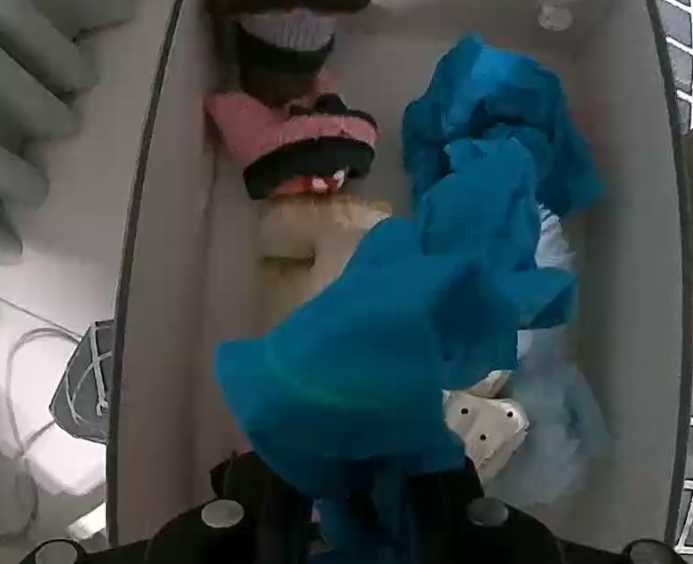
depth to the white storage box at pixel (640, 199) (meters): 0.211
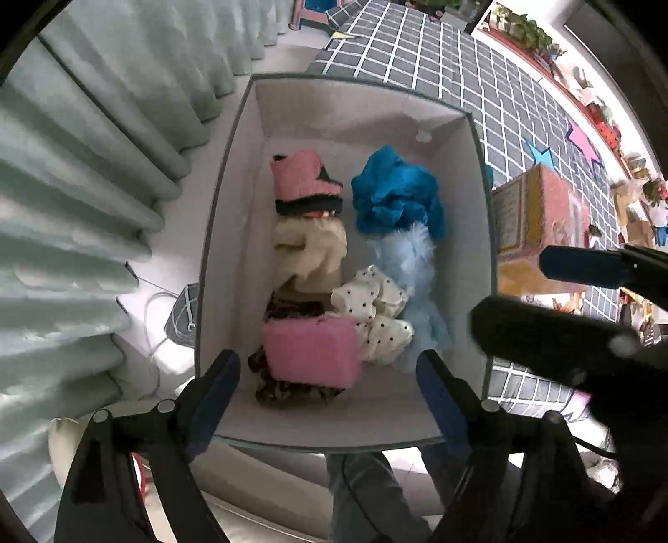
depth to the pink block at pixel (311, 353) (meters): 0.167
